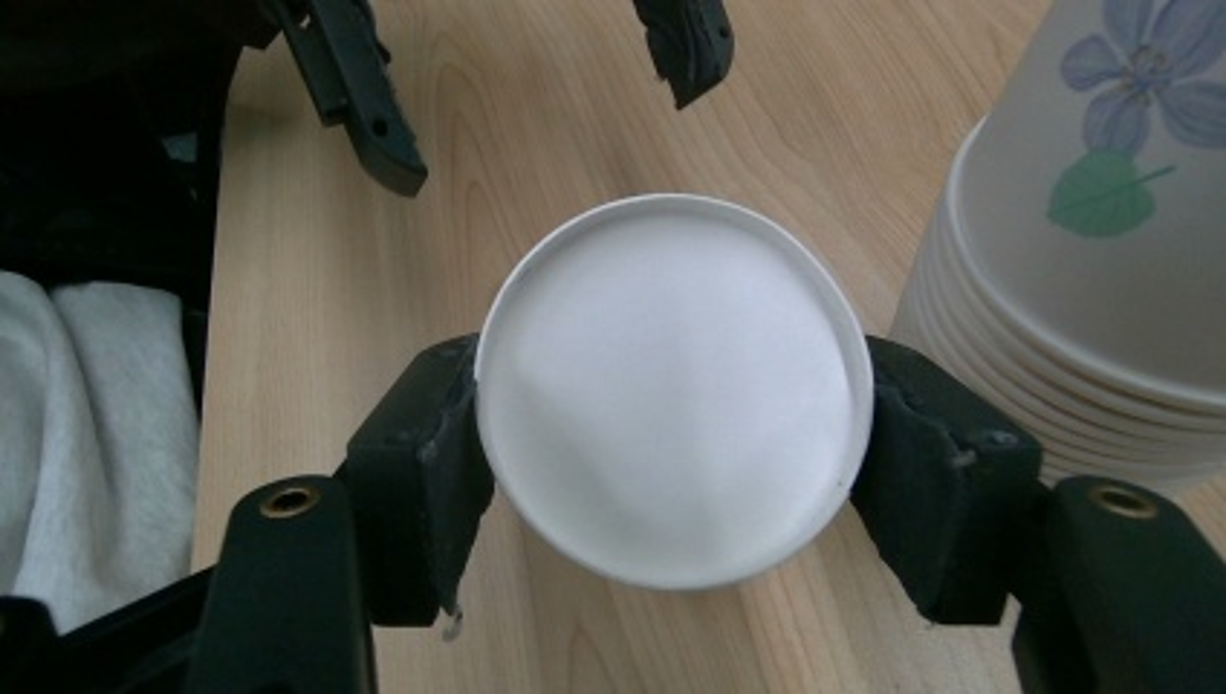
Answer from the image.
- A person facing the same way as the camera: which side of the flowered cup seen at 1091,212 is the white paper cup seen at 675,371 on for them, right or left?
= left
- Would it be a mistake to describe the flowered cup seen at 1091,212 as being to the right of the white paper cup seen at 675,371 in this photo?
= no
